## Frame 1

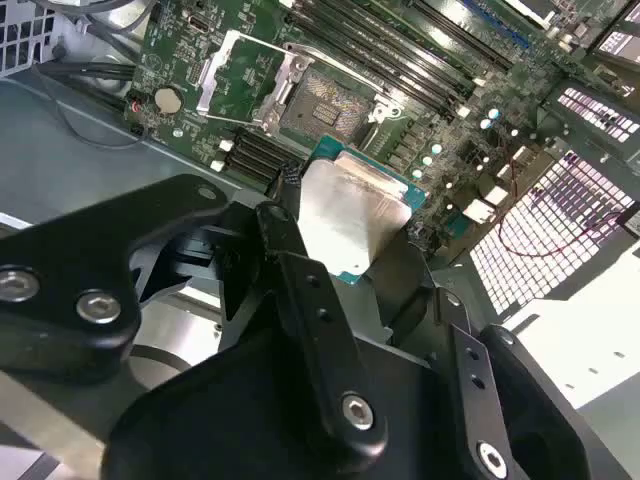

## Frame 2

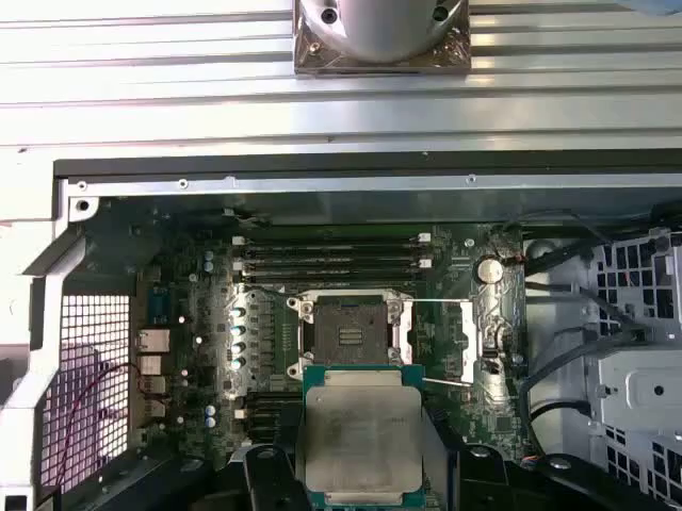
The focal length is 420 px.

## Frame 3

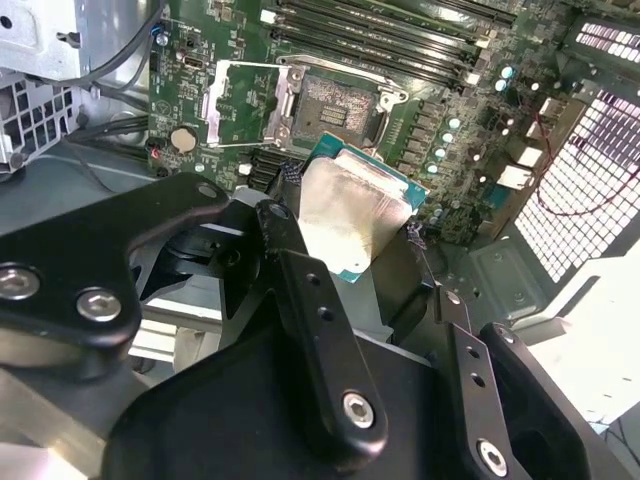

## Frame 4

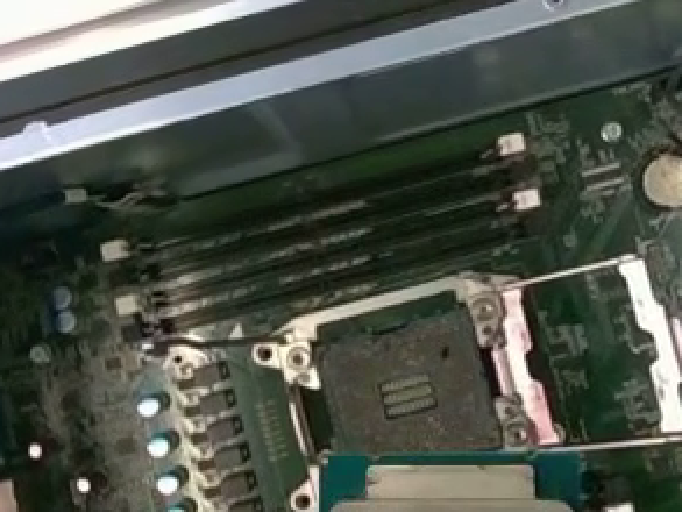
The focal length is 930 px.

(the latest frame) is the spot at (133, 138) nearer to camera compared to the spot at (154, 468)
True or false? True.
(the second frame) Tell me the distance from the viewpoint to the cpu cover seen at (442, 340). 13.4 inches.
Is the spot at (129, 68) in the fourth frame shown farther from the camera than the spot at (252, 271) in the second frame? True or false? False.
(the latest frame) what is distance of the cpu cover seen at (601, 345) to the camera 13.2 inches.
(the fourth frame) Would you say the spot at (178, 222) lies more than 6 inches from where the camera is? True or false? True.
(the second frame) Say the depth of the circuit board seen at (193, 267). 13.7 inches.
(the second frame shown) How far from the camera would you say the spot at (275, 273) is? 13.6 inches.
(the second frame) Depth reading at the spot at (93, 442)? 10.3 inches.
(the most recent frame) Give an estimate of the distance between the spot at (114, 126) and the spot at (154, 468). 7.1 inches.
